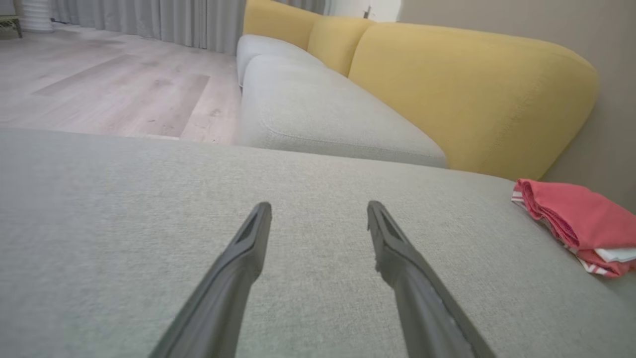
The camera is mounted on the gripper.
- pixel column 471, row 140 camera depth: 68.3 centimeters
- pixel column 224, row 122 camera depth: 129.6 centimeters
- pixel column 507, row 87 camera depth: 60.2 centimeters
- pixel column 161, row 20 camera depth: 271.6 centimeters
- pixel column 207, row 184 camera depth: 24.2 centimeters
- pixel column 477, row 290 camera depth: 20.6 centimeters
